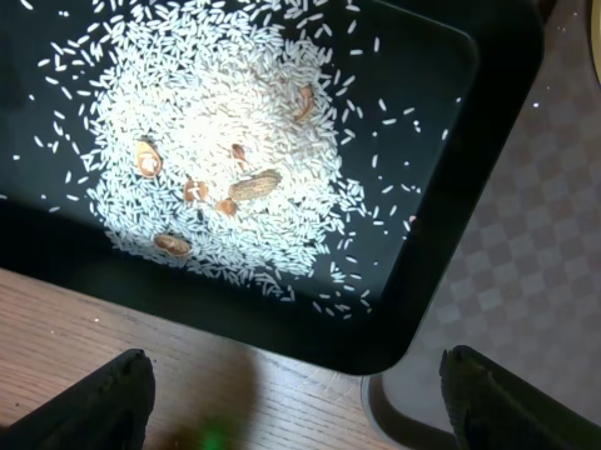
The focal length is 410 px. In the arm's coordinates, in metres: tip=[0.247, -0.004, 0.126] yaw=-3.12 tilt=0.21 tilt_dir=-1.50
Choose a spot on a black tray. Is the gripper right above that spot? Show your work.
Black tray: pixel (461, 44)
Spot straight below the gripper: (294, 227)
Offset right in the image ≈ 0.080 m
Offset up in the image ≈ 0.095 m
Image right, in the arm's axes = (cos(yaw), sin(yaw)) = (cos(-3.12), sin(-3.12)) = (-1.000, -0.022)
Image up, in the arm's axes = (-sin(yaw), cos(yaw)) = (0.022, -1.000)
Move = offset right × image right + offset up × image up = 0.080 × (-1.000, -0.022) + 0.095 × (0.022, -1.000) = (-0.078, -0.097) m
Target = tip + move = (0.247, -0.004) + (-0.078, -0.097) = (0.169, -0.101) m
Distance to move = √((-0.078)² + (-0.097)²) = 0.124 m
Lined up (within 0.02 m)? 0.124 ≥ 0.02, so no
